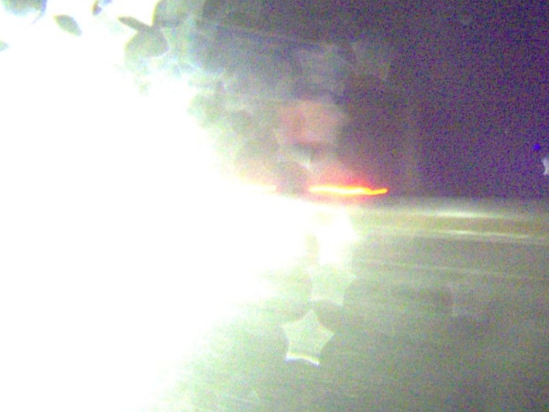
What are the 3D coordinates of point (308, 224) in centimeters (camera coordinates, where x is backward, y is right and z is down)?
(-1957, 96, 46)

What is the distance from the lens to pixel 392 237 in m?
15.8

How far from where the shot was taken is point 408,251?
1319cm

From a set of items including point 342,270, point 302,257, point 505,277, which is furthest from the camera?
point 302,257

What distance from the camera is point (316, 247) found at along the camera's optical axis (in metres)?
14.1

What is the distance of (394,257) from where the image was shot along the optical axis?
12370 millimetres

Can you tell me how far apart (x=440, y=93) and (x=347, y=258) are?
10.4 m

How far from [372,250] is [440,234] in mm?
3311

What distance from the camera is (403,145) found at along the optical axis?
49123mm

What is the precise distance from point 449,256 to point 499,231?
11.2ft

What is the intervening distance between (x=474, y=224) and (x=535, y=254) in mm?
3643

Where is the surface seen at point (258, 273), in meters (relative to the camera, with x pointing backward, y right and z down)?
(-11.01, -0.18, 0.94)

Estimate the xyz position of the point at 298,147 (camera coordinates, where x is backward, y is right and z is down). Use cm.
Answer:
(-4117, 144, -313)

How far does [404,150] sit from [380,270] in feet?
129

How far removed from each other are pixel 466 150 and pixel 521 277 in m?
66.7

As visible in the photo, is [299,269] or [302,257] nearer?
[299,269]

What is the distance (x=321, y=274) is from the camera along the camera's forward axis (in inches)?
422

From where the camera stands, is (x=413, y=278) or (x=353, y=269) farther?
(x=353, y=269)

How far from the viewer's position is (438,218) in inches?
656

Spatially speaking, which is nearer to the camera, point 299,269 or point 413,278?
point 413,278

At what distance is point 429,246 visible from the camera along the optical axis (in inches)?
550

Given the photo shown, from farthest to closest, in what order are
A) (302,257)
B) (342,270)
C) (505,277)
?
(302,257) → (342,270) → (505,277)

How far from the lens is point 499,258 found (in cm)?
1190
